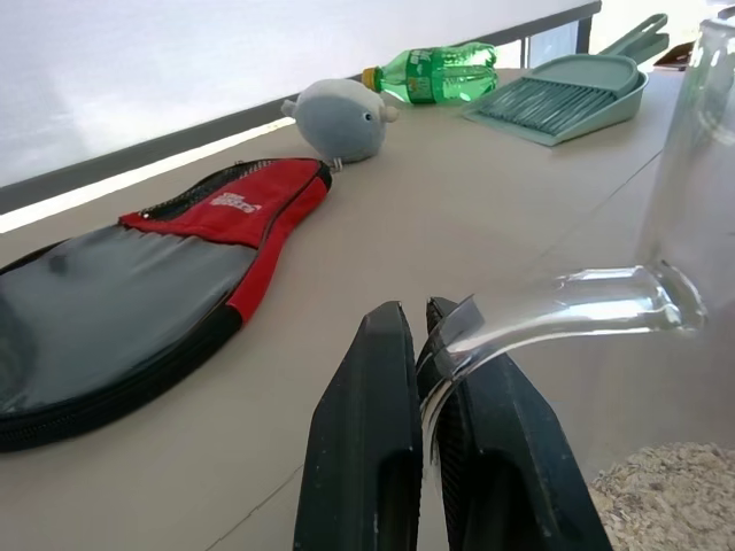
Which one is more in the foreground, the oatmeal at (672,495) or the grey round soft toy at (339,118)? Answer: The oatmeal is in front.
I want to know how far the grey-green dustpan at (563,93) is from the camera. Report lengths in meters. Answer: Estimated at 0.442 m.
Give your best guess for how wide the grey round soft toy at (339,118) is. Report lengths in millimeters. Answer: Maybe 83 mm.
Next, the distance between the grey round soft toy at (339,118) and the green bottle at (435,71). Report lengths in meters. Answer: 0.200 m
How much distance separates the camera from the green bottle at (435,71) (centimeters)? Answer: Somewhere near 52.9 cm.
